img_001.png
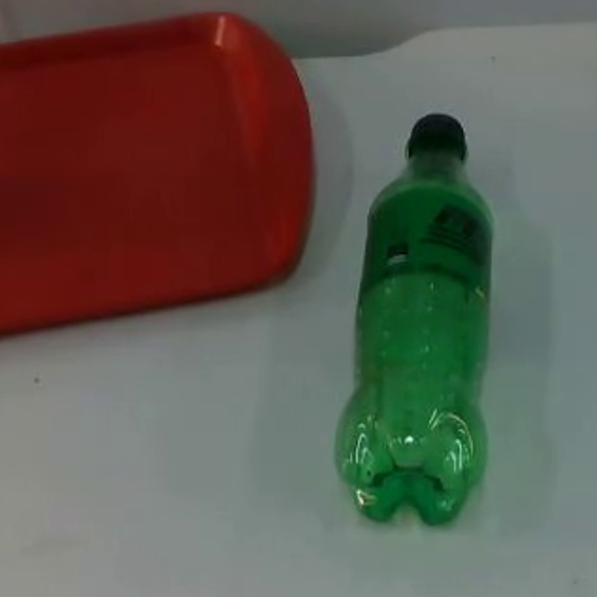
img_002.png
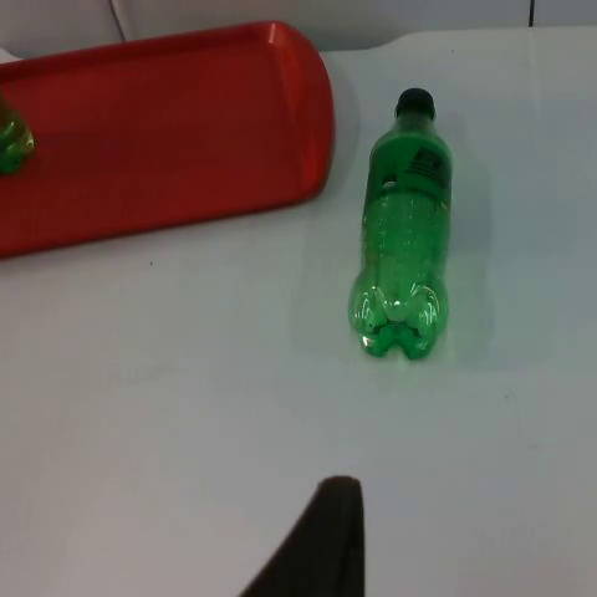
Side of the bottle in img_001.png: right.
